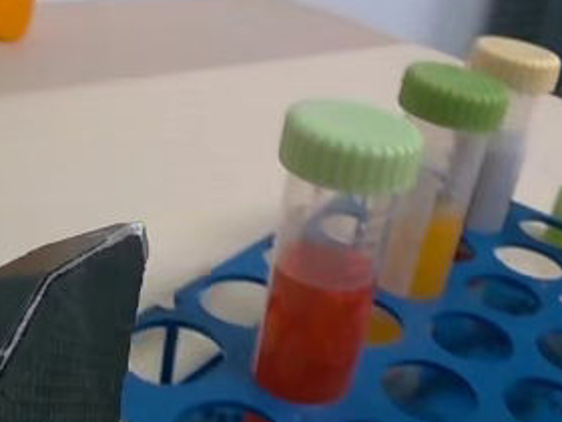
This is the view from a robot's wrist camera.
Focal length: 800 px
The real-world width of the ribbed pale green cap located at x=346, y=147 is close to 32 mm.
